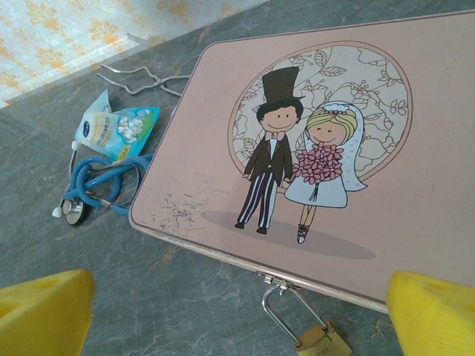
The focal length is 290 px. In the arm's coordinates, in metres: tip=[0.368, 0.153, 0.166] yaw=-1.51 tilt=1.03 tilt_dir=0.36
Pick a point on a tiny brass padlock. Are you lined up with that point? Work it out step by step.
Tiny brass padlock: pixel (320, 343)
Where the gripper would land, going straight down: (329, 312)
Gap right in the image ≈ -0.004 m
Gap up in the image ≈ -0.020 m
Image right, in the arm's axes = (cos(yaw), sin(yaw)) = (cos(-1.51), sin(-1.51)) = (0.061, -0.998)
Image up, in the arm's axes = (-sin(yaw), cos(yaw)) = (0.998, 0.061)
Move = gap right × image right + gap up × image up = -0.004 × (0.061, -0.998) + (-0.020) × (0.998, 0.061) = (-0.020, 0.003) m
New position = tip + move = (0.368, 0.153) + (-0.020, 0.003) = (0.348, 0.156) m
Length of the move = √((-0.020)² + 0.003²) = 0.02022 m
Lined up (within 0.02 m)? 0.02022 ≥ 0.02, so no
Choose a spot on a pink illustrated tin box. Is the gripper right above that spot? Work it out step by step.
Pink illustrated tin box: pixel (185, 185)
Where the gripper would land, going straight down: (329, 312)
Gap right in the image ≈ -0.073 m
Gap up in the image ≈ 0.081 m
Image right, in the arm's axes = (cos(yaw), sin(yaw)) = (cos(-1.51), sin(-1.51)) = (0.061, -0.998)
Image up, in the arm's axes = (-sin(yaw), cos(yaw)) = (0.998, 0.061)
Move = gap right × image right + gap up × image up = -0.073 × (0.061, -0.998) + 0.081 × (0.998, 0.061) = (0.076, 0.078) m
New position = tip + move = (0.368, 0.153) + (0.076, 0.078) = (0.444, 0.231) m
Length of the move = √(0.076² + 0.078²) = 0.109 m
Lined up (within 0.02 m)? 0.109 ≥ 0.02, so no
